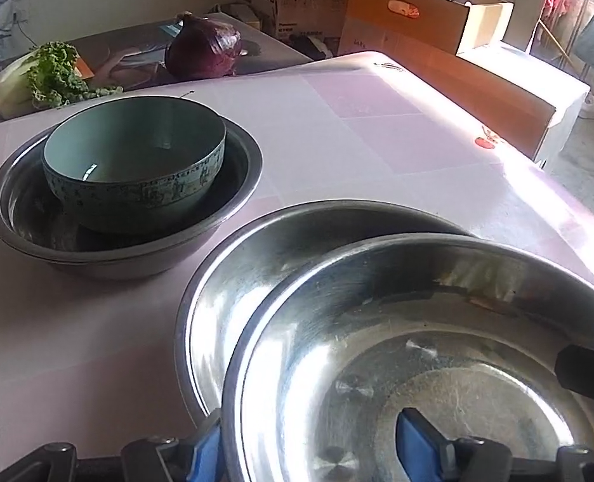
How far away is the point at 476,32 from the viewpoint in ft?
3.099

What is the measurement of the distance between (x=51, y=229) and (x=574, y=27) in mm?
2686

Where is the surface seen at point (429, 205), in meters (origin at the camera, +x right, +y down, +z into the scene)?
(0.100, -0.029, 0.349)

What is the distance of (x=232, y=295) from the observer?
0.224 m

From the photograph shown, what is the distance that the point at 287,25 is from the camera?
1514 millimetres

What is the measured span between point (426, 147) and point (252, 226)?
239 mm

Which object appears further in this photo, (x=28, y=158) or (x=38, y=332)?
(x=28, y=158)

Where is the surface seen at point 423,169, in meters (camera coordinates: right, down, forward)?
(0.105, -0.062, 0.387)

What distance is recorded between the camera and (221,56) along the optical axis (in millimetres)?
549

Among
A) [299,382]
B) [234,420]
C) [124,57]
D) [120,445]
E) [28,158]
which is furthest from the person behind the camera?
[124,57]

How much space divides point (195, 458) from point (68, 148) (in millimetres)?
248

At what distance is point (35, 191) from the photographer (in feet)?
0.891

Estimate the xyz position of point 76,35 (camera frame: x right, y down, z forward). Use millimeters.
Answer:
(-816, -790, 1519)

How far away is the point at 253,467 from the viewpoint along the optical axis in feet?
0.386

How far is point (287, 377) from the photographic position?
0.162 metres

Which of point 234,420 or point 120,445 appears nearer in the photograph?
point 234,420

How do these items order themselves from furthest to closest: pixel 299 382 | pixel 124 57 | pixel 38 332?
pixel 124 57 > pixel 38 332 > pixel 299 382

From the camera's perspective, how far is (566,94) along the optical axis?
2.987ft

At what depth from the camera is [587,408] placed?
0.534 feet

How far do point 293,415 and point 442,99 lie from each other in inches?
18.06

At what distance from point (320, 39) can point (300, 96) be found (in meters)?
1.256

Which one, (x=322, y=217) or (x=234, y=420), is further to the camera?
(x=322, y=217)

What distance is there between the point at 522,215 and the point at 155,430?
0.314m
